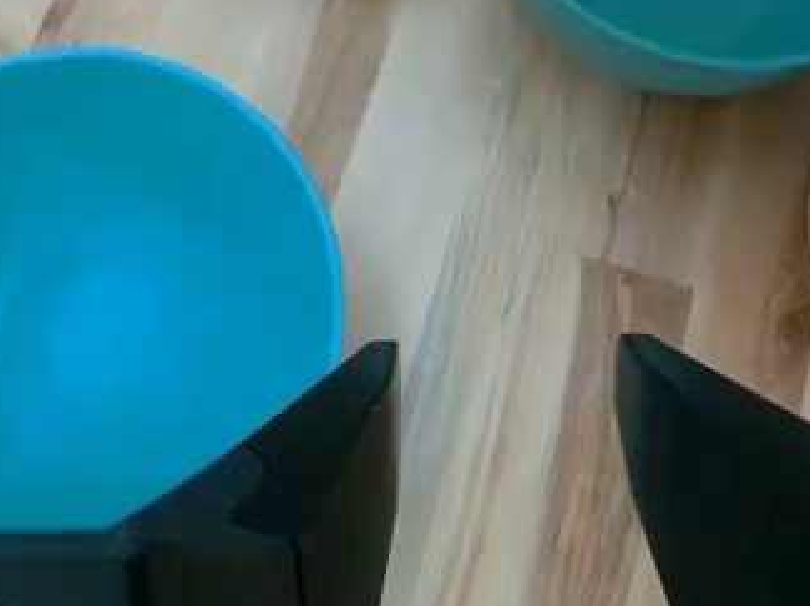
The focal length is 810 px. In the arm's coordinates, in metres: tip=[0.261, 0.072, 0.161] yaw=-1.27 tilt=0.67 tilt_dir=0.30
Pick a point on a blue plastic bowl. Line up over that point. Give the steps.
Blue plastic bowl: at (48, 288)
Going straight down, the gripper lands at: (459, 450)
Gap right in the image: about -0.137 m
Gap up in the image: about 0.050 m
Image right, in the arm's axes = (cos(yaw), sin(yaw)) = (cos(-1.27), sin(-1.27)) = (0.296, -0.955)
Image up, in the arm's axes = (-sin(yaw), cos(yaw)) = (0.955, 0.296)
Move = gap right * image right + gap up * image up = -0.137 * (0.296, -0.955) + 0.050 * (0.955, 0.296) = (0.007, 0.146) m
Target = tip + move = (0.261, 0.072) + (0.007, 0.146) = (0.268, 0.218) m
Distance to move = sqrt(0.007^2 + 0.146^2) = 0.146 m
Lined up before moving (within 0.02 m)? 0.146 >= 0.02, so no
